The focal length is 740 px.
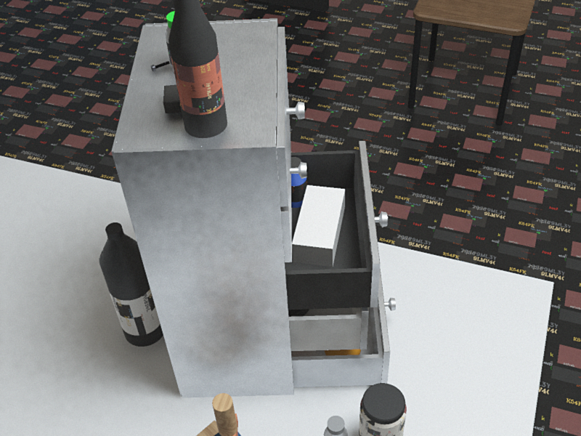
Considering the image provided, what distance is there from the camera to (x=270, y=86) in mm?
1079

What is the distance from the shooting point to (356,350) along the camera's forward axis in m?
1.43

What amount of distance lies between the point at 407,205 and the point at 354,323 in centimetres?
156.4

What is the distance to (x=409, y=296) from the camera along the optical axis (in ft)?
5.21

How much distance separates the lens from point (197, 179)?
3.358 ft

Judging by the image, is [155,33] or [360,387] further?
[360,387]

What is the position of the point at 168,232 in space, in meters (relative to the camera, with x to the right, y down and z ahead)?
(-0.182, 0.021, 1.099)

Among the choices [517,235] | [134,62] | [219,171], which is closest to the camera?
[219,171]

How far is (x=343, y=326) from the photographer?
129.4 cm

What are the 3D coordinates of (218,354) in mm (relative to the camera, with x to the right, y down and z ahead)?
(-129, 246, 1331)

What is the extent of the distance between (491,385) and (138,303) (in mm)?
704

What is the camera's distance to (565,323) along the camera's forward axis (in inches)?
94.17

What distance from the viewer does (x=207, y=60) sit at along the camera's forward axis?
0.92 metres

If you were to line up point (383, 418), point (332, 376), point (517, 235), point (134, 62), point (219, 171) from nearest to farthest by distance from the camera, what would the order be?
point (219, 171) < point (134, 62) < point (383, 418) < point (332, 376) < point (517, 235)

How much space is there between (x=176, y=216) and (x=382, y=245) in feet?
2.39

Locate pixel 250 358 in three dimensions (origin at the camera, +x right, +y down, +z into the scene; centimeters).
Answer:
(-7.2, 25.6, 134.2)

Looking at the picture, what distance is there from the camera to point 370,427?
1.25 m

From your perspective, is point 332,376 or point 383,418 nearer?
point 383,418

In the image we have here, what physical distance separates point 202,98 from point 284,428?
0.70 meters

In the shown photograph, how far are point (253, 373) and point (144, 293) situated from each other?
0.26 m

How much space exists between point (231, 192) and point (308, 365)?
0.48 metres

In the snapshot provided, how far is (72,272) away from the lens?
66.02 inches

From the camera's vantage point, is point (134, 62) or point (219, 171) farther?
point (134, 62)
